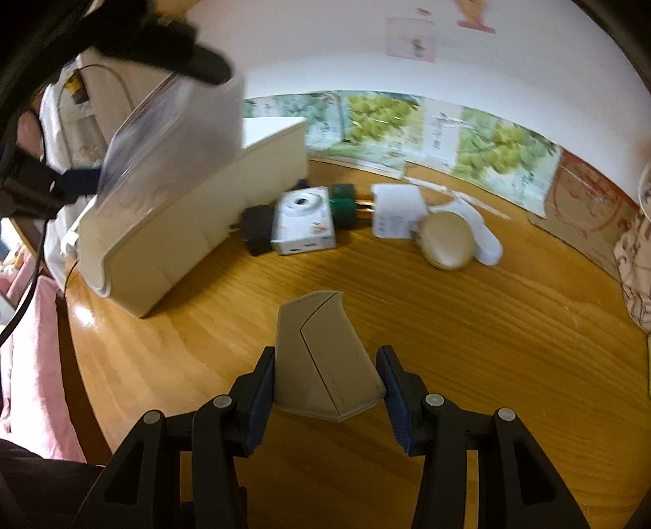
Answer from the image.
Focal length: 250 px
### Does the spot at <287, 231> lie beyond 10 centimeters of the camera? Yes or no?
Yes.

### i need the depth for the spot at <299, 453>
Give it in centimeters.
The spot at <299, 453> sits 13.7 centimeters from the camera.

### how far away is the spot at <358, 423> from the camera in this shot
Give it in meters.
The camera is separated from the spot at <358, 423> by 0.147 meters.

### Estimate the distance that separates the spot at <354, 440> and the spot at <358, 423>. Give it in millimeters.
The spot at <354, 440> and the spot at <358, 423> sit about 12 millimeters from each other.

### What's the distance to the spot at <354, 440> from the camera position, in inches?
The distance between the lens and the spot at <354, 440> is 5.5 inches.

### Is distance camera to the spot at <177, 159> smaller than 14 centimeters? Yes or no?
Yes.

